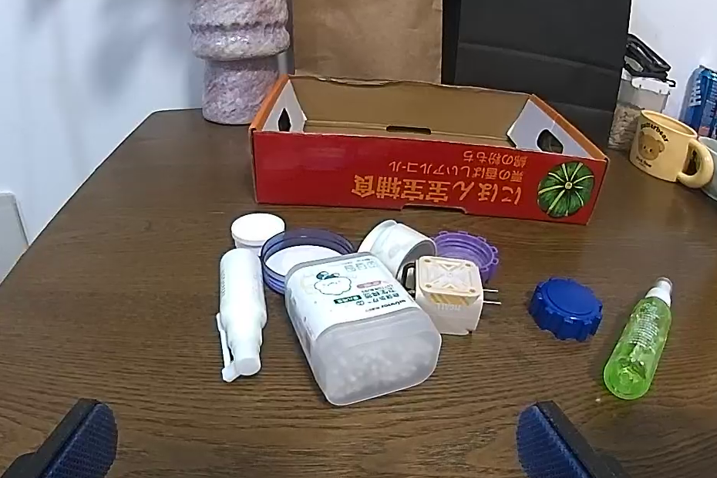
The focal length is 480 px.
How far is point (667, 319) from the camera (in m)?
0.256
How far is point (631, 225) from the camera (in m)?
0.415
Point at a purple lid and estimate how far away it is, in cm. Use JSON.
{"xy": [453, 243], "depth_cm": 34.1}
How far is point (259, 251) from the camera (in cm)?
35.1
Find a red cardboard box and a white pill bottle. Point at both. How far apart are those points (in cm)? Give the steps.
Red cardboard box: pixel (393, 145), depth: about 37.7 cm
White pill bottle: pixel (367, 340), depth: about 22.6 cm
Offset across the image: about 13.9 cm
Depth offset = 37.7 - 22.6 = 15.1 cm
Total distance = sqrt(offset across the image^2 + depth offset^2) = sqrt(13.9^2 + 15.1^2) = 20.5 cm
